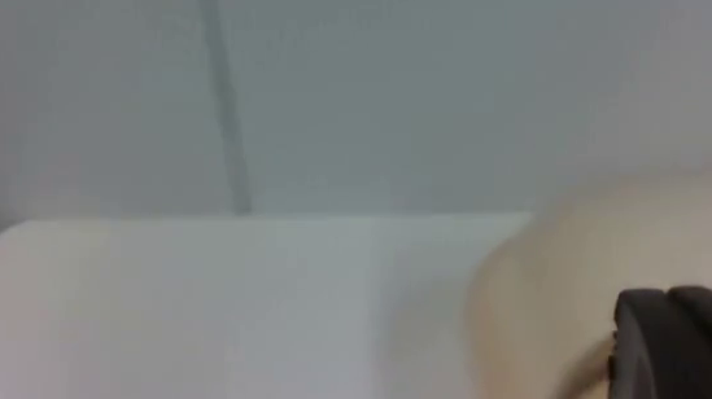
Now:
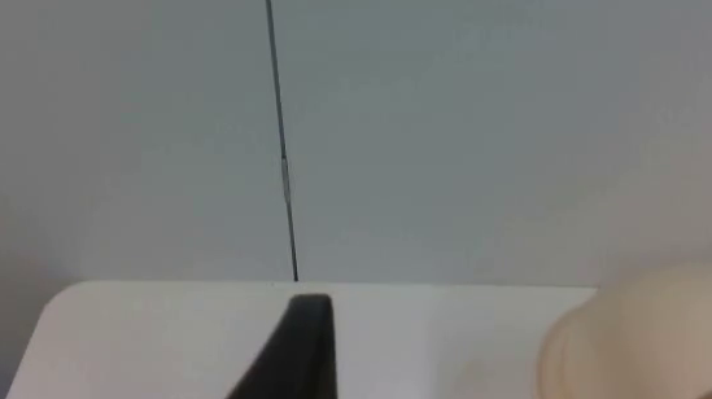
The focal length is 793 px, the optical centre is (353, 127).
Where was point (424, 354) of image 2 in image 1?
[379, 281]
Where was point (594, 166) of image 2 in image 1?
[548, 84]
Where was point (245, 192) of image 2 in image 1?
[185, 122]
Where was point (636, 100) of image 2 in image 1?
[588, 12]
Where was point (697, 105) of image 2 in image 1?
[653, 15]
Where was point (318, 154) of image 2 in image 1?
[257, 81]
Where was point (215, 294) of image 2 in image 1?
[167, 228]
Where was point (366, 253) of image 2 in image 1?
[318, 181]
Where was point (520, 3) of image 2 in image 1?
out of view
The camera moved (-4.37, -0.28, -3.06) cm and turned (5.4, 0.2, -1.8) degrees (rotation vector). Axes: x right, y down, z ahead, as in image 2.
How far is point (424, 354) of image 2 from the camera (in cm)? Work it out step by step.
Same point in image 1: (379, 281)
Lens distortion: small
Corrected for the turn = (379, 281) rotated by (-5.4, -0.2, 1.8) degrees = (371, 361)
Disparity in x = 371 - 424 = -53 px
Pixels from centre = 371 - 353 = 18 px
Depth = (focal length × move right - pixels from centre × move ahead) / disparity = (793 × (-4.37) - 18 × (-3.06)) / (-53) = (-3465.41 - (-55.08)) / (-53) = -3410.33 / (-53) = 64.3 cm
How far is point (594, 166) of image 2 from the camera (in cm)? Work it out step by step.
Same point in image 1: (548, 84)
Lens distortion: small
Corrected for the turn = (548, 84) rotated by (-5.4, -0.2, 1.8) degrees = (545, 165)
Disparity in x = 545 - 594 = -49 px
Pixels from centre = 545 - 353 = 192 px
Depth = (focal length × move right - pixels from centre × move ahead) / disparity = (793 × (-4.37) - 192 × (-3.06)) / (-49) = (-3465.41 - (-587.52)) / (-49) = -2877.89 / (-49) = 58.7 cm
